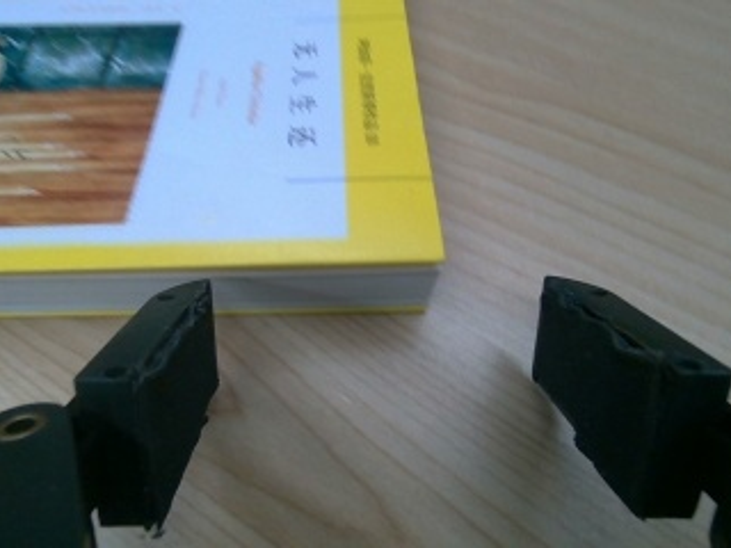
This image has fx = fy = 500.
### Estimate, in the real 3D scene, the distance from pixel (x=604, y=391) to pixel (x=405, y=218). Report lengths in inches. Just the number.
2.0

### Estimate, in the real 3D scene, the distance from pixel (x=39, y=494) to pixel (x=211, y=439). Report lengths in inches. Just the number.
2.2

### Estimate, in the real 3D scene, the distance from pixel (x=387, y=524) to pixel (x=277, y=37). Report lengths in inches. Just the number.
4.9

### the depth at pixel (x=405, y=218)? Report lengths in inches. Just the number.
4.2

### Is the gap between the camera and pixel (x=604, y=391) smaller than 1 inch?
no

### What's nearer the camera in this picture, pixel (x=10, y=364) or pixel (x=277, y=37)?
pixel (x=10, y=364)

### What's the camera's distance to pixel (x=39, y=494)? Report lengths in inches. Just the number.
1.9

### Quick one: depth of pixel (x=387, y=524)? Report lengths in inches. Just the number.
3.8

